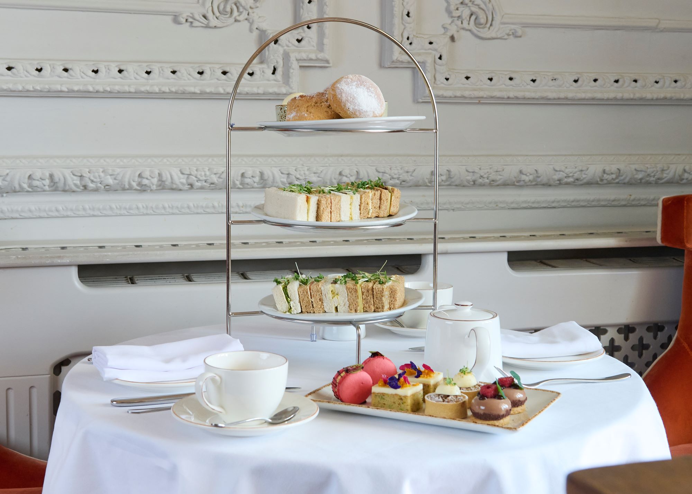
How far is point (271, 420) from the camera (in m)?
1.73
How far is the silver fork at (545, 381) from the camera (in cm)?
189.8
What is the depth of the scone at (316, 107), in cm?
202.4
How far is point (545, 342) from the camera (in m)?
2.02
